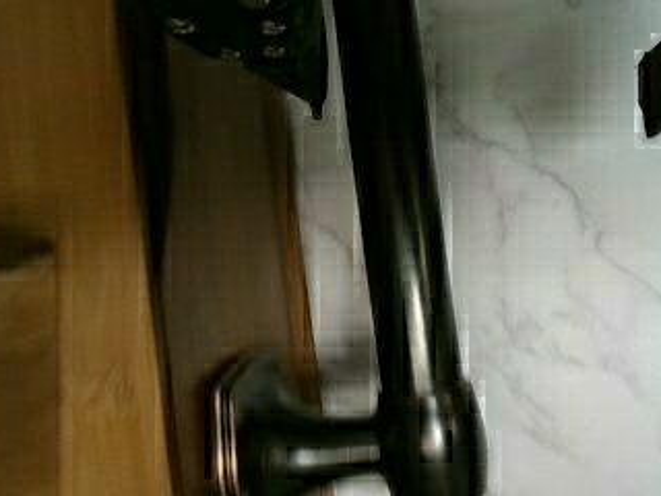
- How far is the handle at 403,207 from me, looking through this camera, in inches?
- Maybe 6.3 in.
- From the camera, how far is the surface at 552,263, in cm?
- About 23.2 cm.
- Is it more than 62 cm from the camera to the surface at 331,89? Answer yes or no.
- no
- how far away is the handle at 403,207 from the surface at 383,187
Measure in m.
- Straight line: 0.007 m.
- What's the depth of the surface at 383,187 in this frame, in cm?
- Around 16.0 cm.
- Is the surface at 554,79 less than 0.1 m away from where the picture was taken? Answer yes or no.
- no
